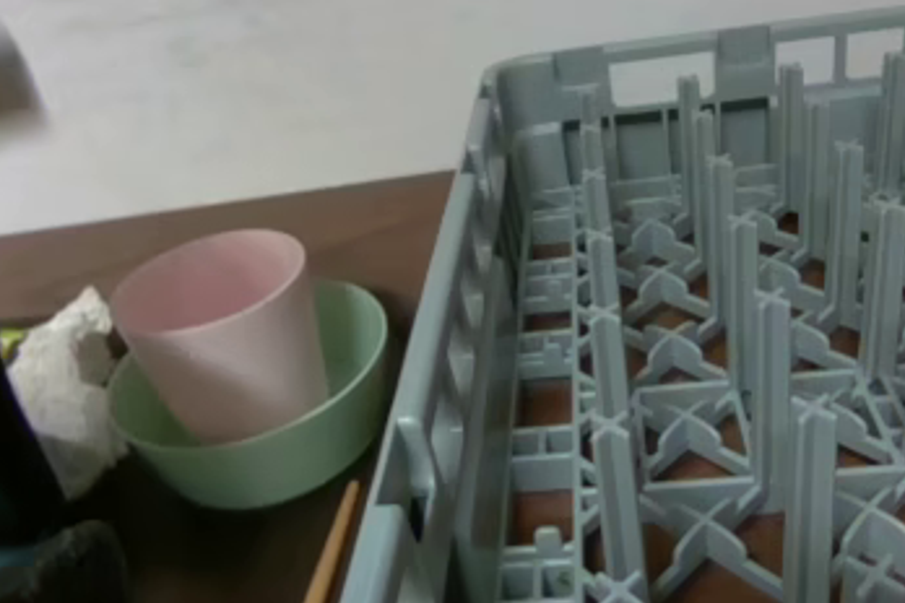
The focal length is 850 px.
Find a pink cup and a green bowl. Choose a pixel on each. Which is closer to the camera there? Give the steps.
Pink cup: pixel (206, 276), depth ≈ 35.1 cm
Green bowl: pixel (253, 471), depth ≈ 31.6 cm
Depths: 31.6 < 35.1
Closer to the camera: green bowl
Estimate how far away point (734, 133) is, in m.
0.509
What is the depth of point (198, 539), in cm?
33.4
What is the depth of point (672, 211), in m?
0.505
